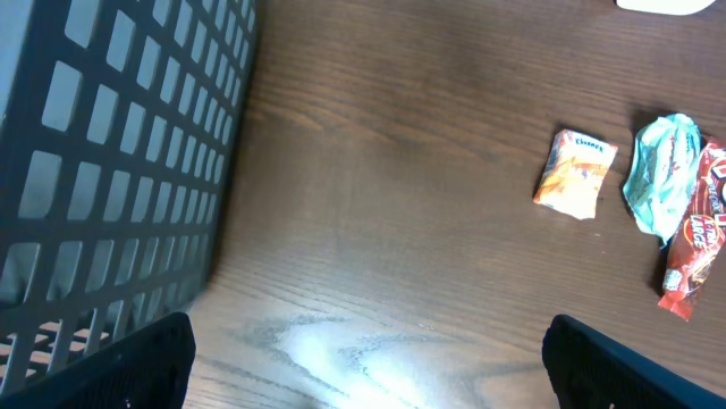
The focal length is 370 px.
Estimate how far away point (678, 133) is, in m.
0.333
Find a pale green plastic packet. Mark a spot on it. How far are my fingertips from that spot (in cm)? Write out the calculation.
Where the fingertips would meet: pixel (361, 335), depth ≈ 9.5 cm
Pale green plastic packet: pixel (659, 188), depth ≈ 33.0 cm
Forward = object depth - fingertip depth = 33.0 - 9.5 = 23.5 cm
Right of the fingertips ≈ 26.7 cm
Down from the fingertips ≈ -4.9 cm
Straight-line distance = sqrt(forward^2 + right^2 + down^2) = sqrt(23.5^2 + 26.7^2 + (-4.9)^2) = 35.9 cm
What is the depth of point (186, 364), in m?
0.099
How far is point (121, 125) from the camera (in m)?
0.180
